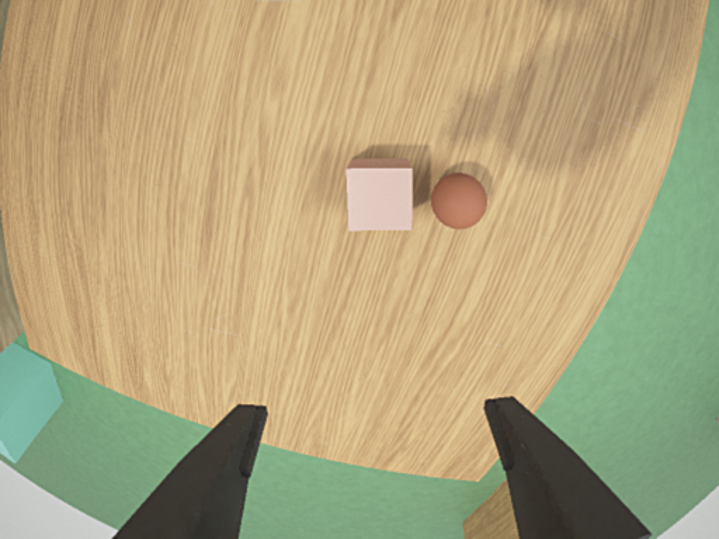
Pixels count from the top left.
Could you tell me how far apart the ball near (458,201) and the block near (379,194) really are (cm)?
roughly 5.5 cm
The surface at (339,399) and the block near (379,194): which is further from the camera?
The surface at (339,399), I'd say.
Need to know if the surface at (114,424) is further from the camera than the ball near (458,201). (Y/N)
Y.
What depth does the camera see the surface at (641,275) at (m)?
Somewhere near 1.234 m.
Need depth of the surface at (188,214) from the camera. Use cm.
Maybe 30.8 cm.
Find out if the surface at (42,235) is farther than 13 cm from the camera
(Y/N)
Y.
